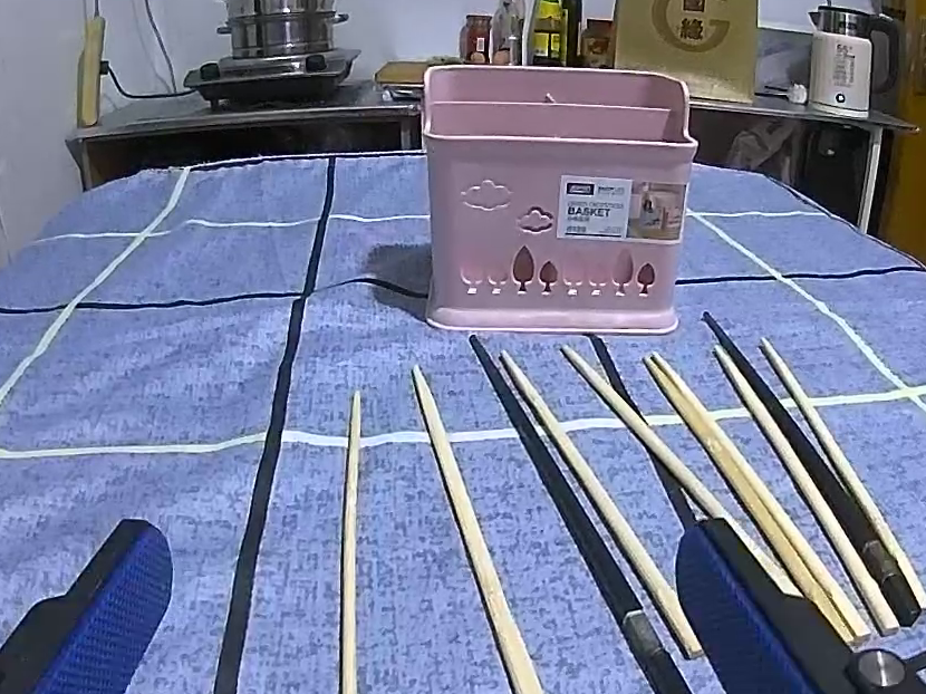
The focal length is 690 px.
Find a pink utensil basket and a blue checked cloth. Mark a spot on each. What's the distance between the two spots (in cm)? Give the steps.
Pink utensil basket: pixel (555, 171), depth ≈ 34.3 cm
Blue checked cloth: pixel (170, 357), depth ≈ 35.4 cm
Gap across the image ≈ 22.7 cm
Depth gap = 35.4 - 34.3 = 1.1 cm
Distance = sqrt(gap across the image^2 + depth gap^2) = sqrt(22.7^2 + 1.1^2) = 22.7 cm
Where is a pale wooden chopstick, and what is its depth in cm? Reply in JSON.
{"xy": [833, 453], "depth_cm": 26.5}
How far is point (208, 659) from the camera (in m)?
0.187
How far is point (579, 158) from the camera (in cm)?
34.0
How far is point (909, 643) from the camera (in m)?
0.173
